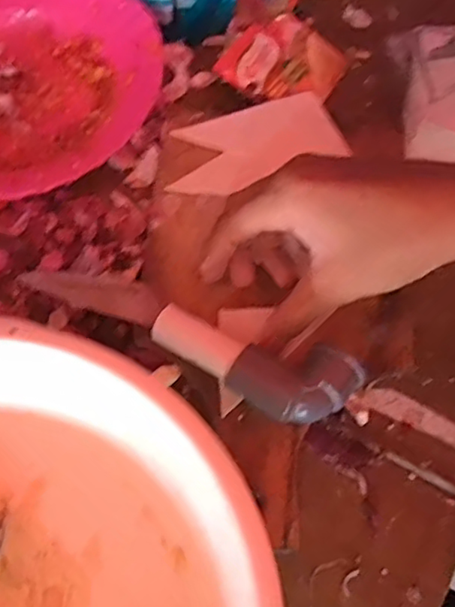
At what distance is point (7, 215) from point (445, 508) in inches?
12.93

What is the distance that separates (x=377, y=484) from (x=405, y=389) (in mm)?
61

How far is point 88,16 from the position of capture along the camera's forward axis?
468 mm

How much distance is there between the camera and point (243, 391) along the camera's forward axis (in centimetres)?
31.8

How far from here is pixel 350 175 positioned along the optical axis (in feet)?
0.974

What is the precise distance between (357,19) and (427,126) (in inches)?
5.60

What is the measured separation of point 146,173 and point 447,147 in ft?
0.652

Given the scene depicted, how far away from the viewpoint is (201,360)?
32.7 centimetres

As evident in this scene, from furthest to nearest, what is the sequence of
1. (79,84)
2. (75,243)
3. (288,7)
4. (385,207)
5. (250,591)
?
(288,7), (79,84), (75,243), (385,207), (250,591)

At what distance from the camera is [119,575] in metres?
0.289

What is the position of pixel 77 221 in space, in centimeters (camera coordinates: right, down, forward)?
(-10.2, -5.4, 39.4)

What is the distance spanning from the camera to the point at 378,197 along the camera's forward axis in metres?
0.285

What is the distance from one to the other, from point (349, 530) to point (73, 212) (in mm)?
264

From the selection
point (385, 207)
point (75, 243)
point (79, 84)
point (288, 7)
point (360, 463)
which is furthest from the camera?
point (288, 7)

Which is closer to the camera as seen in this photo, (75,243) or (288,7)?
(75,243)

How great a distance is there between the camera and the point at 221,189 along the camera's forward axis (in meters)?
0.402

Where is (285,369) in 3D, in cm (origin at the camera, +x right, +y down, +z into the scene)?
(2.9, 3.6, 31.3)

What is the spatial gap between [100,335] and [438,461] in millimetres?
209

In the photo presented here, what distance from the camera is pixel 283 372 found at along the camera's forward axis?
12.28 inches

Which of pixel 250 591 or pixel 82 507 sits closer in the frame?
pixel 250 591

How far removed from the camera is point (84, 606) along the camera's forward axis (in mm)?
282

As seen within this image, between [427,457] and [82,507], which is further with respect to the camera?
[427,457]

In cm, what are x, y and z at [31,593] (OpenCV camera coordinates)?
(-9.8, 14.6, 27.1)
